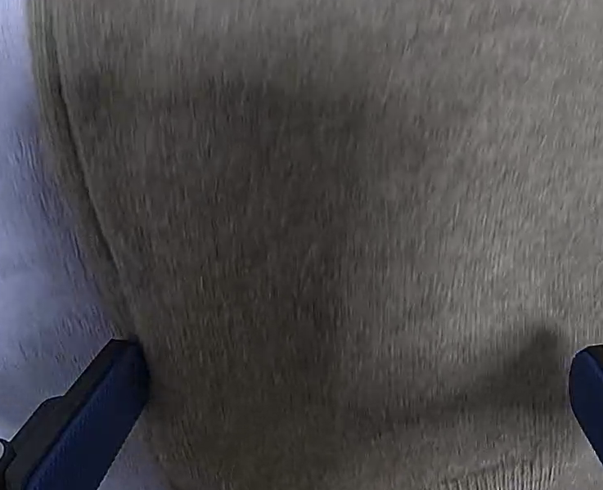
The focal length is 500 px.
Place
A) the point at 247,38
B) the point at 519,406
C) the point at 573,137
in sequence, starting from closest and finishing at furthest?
the point at 247,38 → the point at 573,137 → the point at 519,406

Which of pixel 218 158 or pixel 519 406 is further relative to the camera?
pixel 519 406

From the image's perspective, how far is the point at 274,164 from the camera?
0.103 metres

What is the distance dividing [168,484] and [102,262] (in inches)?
2.67

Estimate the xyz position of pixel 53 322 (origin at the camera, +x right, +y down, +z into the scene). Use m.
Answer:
(-0.058, 0.019, 0.107)

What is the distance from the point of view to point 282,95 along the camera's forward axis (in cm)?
9.8

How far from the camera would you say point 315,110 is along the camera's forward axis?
10.0 cm

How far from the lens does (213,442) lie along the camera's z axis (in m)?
0.124

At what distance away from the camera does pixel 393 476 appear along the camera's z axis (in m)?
0.135

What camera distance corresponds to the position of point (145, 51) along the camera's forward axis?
0.089 m

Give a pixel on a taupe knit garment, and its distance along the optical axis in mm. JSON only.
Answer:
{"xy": [434, 52], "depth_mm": 100}

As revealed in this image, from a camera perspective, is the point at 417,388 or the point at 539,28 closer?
the point at 539,28

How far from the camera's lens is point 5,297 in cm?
10.3

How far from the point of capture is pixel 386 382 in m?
0.126

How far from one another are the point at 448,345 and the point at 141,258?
3.06 inches

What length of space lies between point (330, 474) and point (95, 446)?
6.9cm

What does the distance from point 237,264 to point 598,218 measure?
9.5cm

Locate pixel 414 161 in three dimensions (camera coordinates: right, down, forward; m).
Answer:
(0.025, -0.018, 0.108)
